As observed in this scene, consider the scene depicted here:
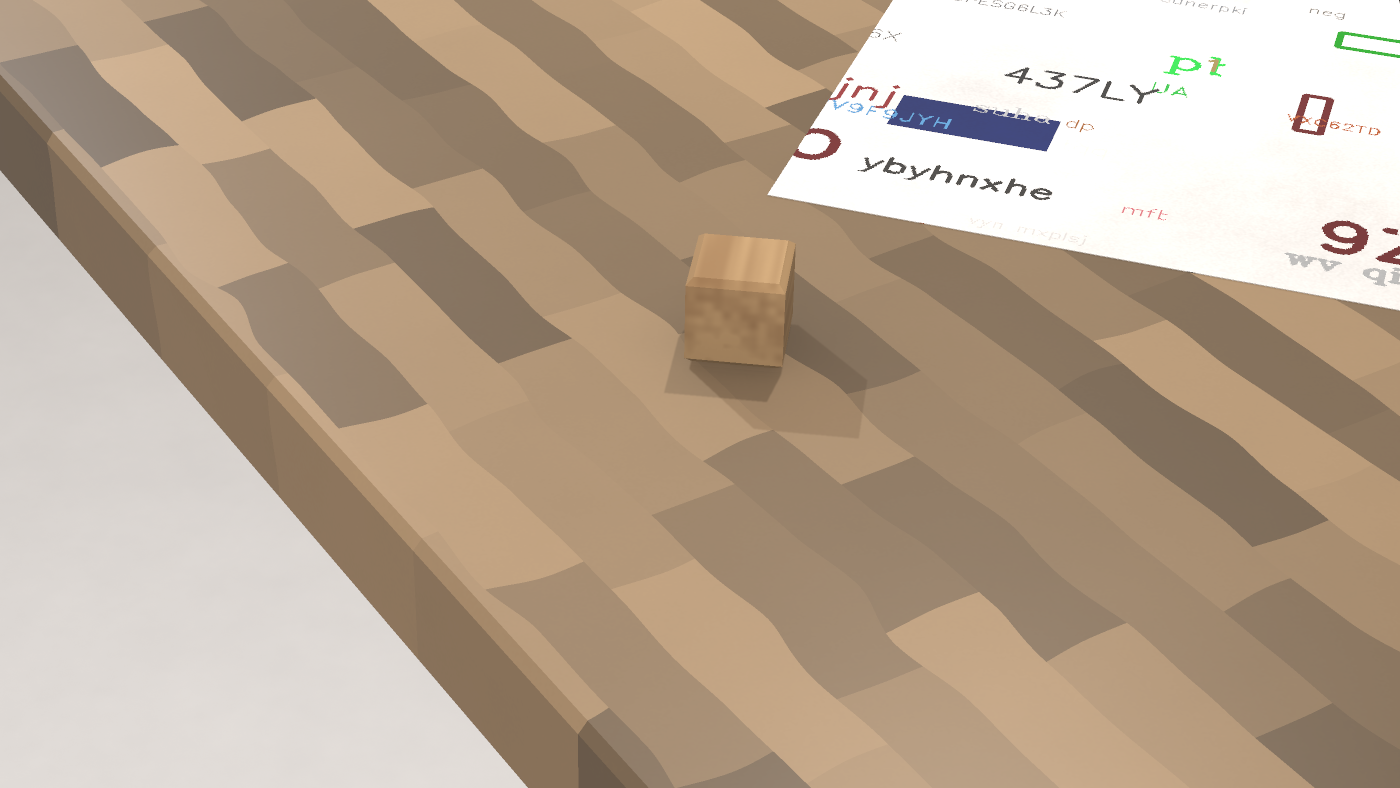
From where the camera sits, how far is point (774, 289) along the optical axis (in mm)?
525

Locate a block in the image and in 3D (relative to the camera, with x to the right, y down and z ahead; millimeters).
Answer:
[739,300], at (8, -19, 526)

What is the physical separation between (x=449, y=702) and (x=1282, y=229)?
1.252 metres

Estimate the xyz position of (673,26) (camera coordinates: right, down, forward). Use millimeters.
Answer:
(-7, -92, 664)

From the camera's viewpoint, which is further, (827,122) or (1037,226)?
(827,122)

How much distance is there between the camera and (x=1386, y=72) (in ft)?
2.132

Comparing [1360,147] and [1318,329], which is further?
[1360,147]

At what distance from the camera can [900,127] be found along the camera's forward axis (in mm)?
622

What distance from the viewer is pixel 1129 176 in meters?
0.604

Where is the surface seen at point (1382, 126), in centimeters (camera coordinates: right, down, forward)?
(16.1, -6.3, 62.6)

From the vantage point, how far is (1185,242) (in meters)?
0.580

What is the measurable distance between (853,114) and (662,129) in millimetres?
46

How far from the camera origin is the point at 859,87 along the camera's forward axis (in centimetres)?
63.8

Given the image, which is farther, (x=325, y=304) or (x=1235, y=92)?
(x=1235, y=92)

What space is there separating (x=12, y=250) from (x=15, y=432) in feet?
0.905

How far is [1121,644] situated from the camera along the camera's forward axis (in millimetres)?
465

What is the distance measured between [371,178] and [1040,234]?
0.150 m

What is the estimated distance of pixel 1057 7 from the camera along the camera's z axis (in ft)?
2.221
